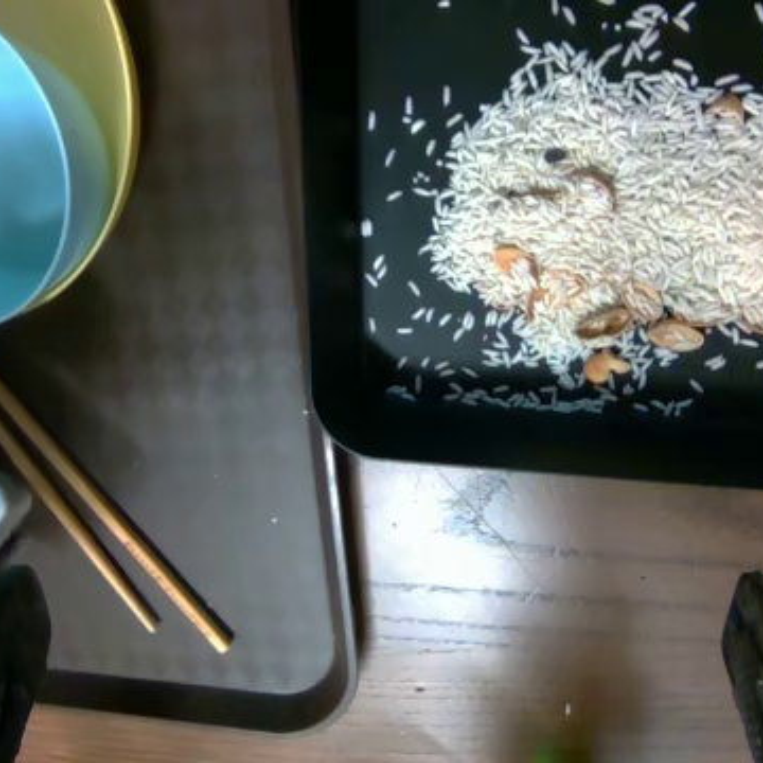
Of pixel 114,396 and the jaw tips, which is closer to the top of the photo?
Pixel 114,396.
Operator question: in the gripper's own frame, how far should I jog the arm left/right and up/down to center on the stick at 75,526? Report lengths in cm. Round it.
15 centimeters to the left, 14 centimeters down.
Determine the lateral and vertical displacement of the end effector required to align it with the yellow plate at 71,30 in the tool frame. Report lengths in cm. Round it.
12 centimeters to the left, 8 centimeters up.
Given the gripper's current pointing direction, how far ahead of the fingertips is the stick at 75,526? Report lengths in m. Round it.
0.21 meters.
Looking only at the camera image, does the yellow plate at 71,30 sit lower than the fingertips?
No.
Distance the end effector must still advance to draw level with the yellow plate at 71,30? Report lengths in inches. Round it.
9 inches.
